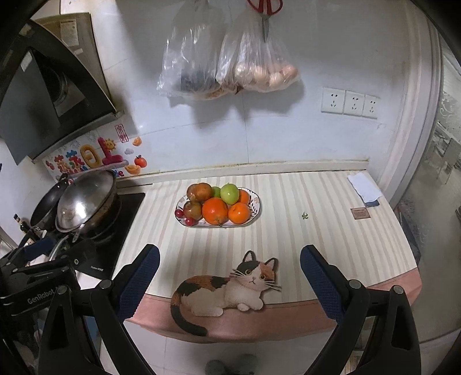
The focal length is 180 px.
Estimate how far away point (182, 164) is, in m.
0.694
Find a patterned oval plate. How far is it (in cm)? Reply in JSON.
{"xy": [255, 204], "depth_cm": 55.9}
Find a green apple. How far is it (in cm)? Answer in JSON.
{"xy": [229, 191], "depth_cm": 50.3}
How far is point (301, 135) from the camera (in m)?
0.575
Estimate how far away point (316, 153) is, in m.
0.623
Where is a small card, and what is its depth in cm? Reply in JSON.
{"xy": [360, 213], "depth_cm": 48.8}
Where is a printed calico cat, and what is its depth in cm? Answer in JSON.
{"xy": [205, 294], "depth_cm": 39.5}
